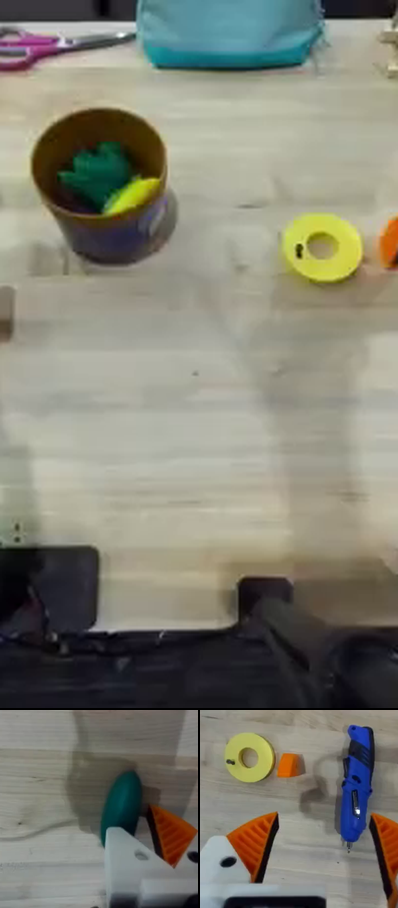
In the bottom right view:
the blue screwdriver at [355, 787] long side: 20.1 cm
estimated 3D distance, the blue screwdriver at [355, 787] to the small dark screw at [229, 762]: 23.0 cm
width of the blue screwdriver at [355, 787] in scene: 5.3 cm
